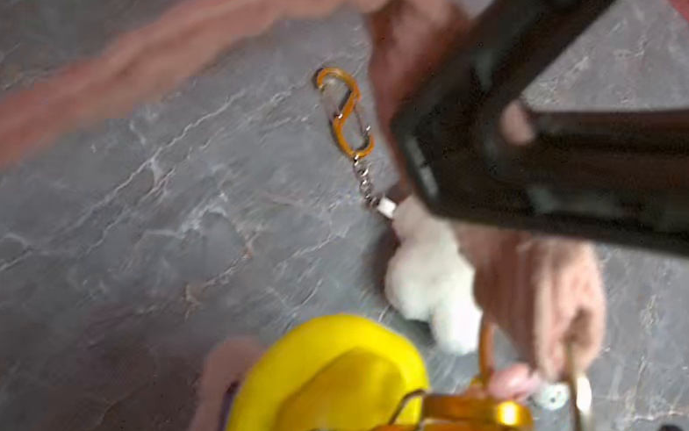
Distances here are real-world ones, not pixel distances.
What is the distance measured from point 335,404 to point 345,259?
0.478ft

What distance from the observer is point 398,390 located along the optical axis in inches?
6.44

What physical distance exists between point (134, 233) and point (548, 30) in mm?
244

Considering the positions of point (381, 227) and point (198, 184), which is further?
point (381, 227)

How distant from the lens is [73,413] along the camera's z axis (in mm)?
247

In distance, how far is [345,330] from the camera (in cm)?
17.4

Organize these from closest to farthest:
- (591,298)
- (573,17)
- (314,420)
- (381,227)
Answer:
1. (573,17)
2. (591,298)
3. (314,420)
4. (381,227)

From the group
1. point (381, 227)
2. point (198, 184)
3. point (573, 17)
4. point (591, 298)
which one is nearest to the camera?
point (573, 17)

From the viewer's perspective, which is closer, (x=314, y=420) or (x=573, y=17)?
(x=573, y=17)

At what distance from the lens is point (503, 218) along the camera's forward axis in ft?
0.243

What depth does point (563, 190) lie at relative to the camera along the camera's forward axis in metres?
0.068

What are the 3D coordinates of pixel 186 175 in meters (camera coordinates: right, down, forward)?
(-0.068, -0.019, 0.295)

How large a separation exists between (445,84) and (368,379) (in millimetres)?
108

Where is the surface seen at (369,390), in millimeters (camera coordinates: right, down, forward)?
(8, 41, 162)

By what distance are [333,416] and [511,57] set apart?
115mm

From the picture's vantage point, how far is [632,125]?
7.1 centimetres

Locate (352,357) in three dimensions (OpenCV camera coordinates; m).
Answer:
(0.004, 0.034, 0.168)

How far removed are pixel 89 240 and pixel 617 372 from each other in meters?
0.271

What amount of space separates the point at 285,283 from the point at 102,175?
3.45 inches

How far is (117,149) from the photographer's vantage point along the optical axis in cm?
29.0

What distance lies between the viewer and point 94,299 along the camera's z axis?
26.4 cm

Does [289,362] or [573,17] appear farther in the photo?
[289,362]

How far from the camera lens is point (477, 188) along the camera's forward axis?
2.98 inches
